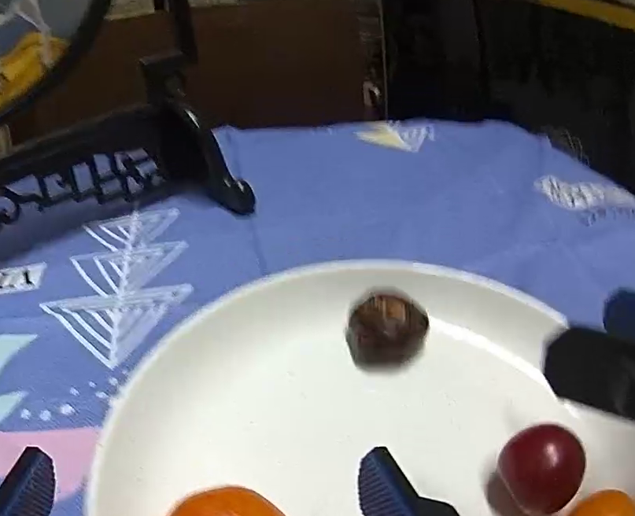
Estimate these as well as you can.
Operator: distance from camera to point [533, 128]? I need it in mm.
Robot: 1132 mm
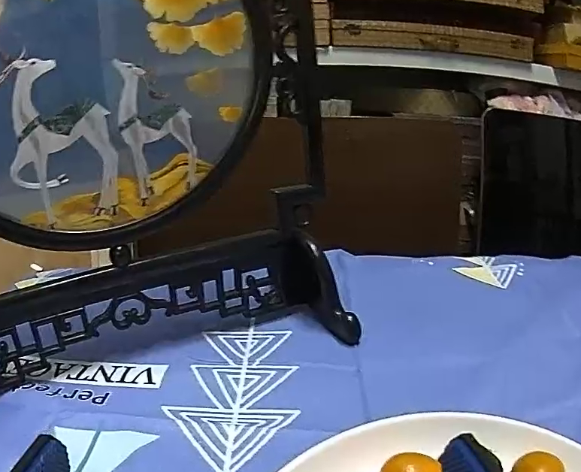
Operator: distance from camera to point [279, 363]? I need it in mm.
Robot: 394 mm
